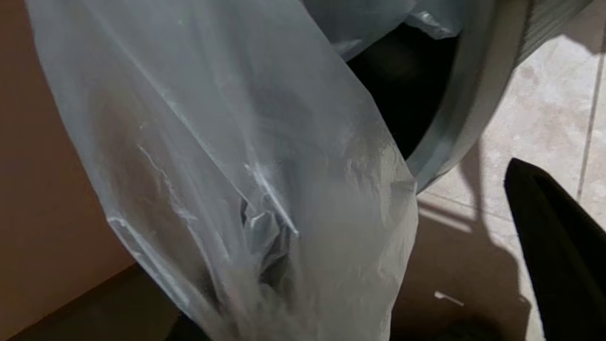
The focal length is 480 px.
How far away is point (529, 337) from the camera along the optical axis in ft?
1.786

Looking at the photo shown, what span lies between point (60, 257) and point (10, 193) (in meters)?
0.121

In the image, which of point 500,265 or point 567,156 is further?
point 500,265

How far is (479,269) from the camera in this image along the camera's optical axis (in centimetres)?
55.7

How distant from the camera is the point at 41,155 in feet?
2.339

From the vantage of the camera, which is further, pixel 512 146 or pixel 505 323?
pixel 505 323

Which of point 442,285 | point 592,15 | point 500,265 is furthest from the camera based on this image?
point 442,285

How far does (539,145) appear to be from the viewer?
16.87 inches

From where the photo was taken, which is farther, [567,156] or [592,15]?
[567,156]

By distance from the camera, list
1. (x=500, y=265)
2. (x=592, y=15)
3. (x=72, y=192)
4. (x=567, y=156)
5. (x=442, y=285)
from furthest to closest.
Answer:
(x=72, y=192) > (x=442, y=285) > (x=500, y=265) > (x=567, y=156) > (x=592, y=15)

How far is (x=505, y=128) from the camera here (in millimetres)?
449

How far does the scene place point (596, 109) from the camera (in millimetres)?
375

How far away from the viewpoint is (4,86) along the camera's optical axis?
26.09 inches

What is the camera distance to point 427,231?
1.962 ft

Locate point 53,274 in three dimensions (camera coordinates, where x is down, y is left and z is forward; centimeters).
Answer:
(15.6, 36.5, 75.9)

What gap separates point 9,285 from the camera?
0.722 m

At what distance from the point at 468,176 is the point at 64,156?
0.566m

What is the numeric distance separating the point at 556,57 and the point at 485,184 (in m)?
0.160

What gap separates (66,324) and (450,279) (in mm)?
600

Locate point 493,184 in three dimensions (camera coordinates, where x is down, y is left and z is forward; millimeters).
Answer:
(14, -203, 490)

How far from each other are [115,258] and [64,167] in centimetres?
17.2

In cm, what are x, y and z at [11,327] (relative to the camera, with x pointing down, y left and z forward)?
(22.4, 41.0, 73.2)

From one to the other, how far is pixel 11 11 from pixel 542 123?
634mm
